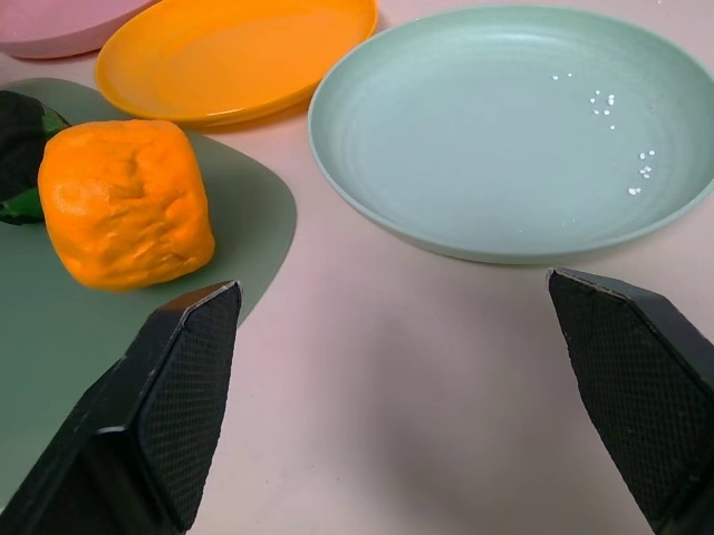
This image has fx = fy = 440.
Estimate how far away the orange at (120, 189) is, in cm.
16.5
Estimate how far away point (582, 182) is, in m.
0.20
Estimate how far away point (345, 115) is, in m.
0.25
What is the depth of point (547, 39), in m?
0.26
